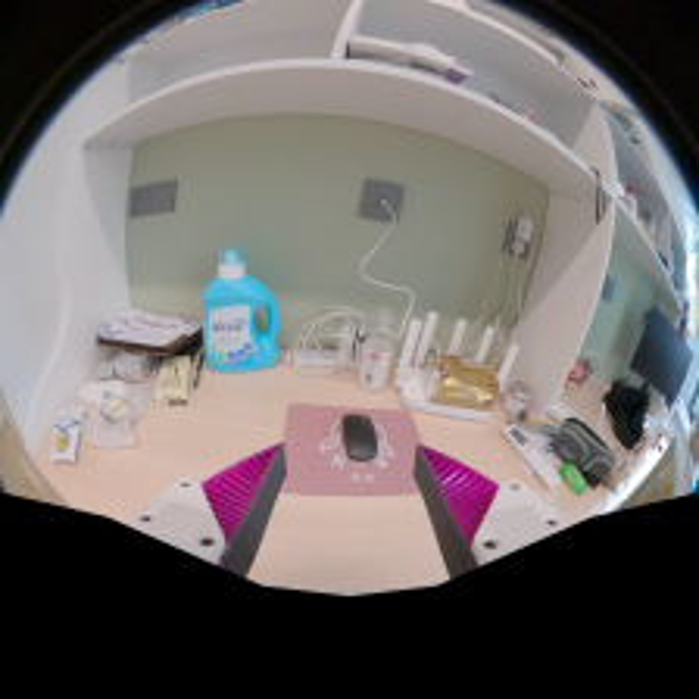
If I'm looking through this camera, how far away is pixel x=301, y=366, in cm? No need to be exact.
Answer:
Somewhere near 67 cm.
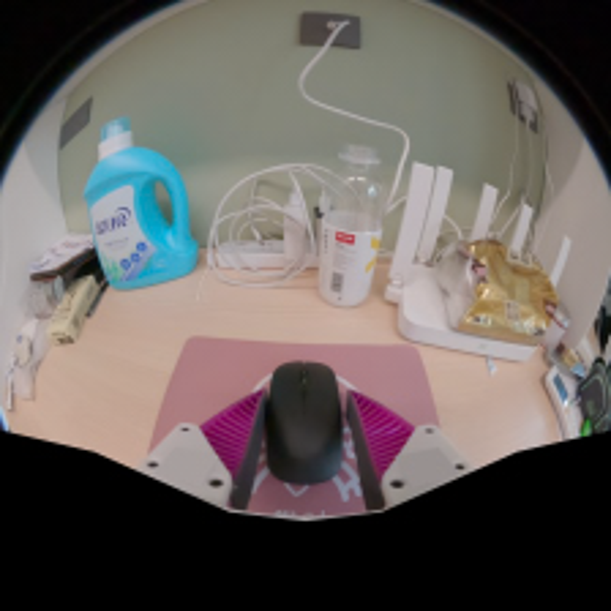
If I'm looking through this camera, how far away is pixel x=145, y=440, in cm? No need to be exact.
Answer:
Somewhere near 15 cm.
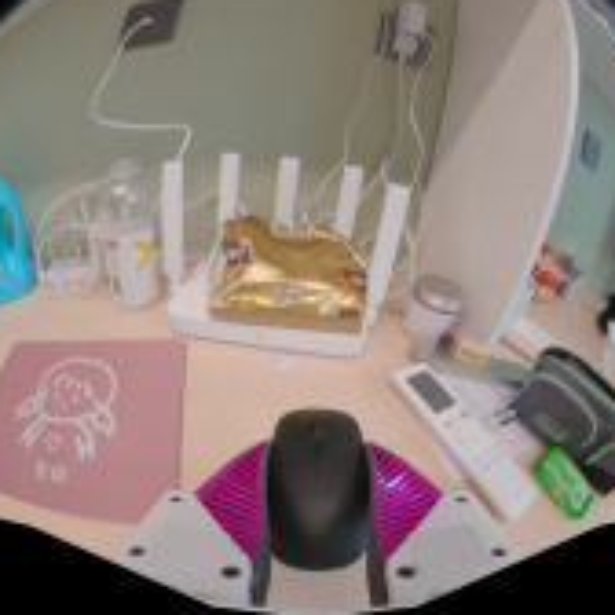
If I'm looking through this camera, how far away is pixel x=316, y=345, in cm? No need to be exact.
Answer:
Somewhere near 34 cm.
